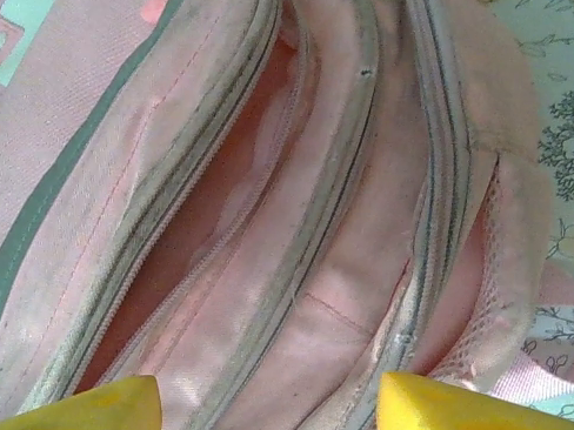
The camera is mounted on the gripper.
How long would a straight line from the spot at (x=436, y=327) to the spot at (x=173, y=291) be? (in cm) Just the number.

9.5

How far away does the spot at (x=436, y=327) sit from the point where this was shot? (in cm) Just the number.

16.7

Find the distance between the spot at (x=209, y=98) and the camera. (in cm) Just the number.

14.6

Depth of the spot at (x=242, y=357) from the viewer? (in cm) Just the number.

15.7

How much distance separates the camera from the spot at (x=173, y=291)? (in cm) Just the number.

15.9

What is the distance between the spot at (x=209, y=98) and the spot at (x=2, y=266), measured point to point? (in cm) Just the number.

10.8

